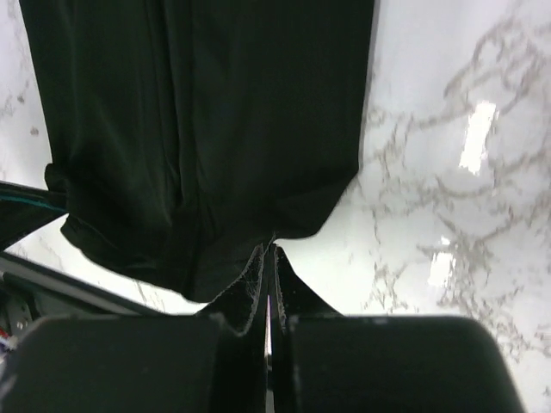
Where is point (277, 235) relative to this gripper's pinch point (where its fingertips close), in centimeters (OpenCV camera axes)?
(0.4, -0.4, 5.5)

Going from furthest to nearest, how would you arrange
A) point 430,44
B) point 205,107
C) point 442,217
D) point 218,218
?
point 218,218 > point 205,107 > point 442,217 > point 430,44

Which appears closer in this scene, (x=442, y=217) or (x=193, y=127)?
(x=442, y=217)

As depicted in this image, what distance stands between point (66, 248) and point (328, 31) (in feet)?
0.953

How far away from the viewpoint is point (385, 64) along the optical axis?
152 millimetres

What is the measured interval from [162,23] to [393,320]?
20.7 cm

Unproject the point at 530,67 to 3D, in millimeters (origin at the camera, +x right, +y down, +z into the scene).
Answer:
(102, -55, 132)

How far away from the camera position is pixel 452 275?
0.174 metres

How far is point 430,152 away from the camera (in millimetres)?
158

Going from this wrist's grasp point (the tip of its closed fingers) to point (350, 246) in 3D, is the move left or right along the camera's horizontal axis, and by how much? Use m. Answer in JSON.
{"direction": "right", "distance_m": 0.046}

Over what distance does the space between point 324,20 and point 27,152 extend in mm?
269

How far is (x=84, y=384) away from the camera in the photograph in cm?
3.0

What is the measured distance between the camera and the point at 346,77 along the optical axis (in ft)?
0.521

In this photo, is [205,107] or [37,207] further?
[37,207]

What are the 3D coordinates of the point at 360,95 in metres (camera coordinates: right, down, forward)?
(0.041, -0.053, 0.160)

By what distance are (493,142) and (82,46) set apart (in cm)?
24.3

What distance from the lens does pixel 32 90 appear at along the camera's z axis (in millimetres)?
253

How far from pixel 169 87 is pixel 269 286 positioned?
6.05 inches

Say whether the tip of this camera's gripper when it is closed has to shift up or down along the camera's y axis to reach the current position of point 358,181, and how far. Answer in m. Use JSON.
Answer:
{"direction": "up", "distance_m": 0.034}

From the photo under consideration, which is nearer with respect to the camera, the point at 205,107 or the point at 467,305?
the point at 467,305

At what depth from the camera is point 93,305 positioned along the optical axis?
12.82 inches

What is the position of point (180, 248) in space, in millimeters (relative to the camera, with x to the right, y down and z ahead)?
(-66, 29, 239)

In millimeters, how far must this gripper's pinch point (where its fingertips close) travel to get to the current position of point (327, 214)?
55

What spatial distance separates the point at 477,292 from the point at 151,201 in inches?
8.26

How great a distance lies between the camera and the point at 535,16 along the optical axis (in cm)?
12.6

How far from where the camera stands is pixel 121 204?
251 millimetres

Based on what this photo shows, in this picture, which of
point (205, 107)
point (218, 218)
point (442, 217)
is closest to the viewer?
point (442, 217)
